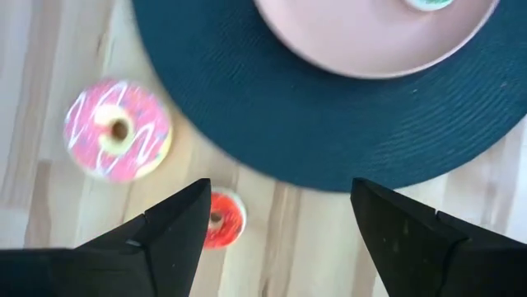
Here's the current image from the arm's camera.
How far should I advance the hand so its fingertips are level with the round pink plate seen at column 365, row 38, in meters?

0.142 meters.

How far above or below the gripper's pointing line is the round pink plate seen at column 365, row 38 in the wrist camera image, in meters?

Up: 0.063 meters.

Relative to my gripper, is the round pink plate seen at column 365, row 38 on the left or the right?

Right.

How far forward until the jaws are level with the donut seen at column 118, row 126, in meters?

0.113 meters.

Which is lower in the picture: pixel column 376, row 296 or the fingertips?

Pixel column 376, row 296.

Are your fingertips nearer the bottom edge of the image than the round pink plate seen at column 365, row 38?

Yes.

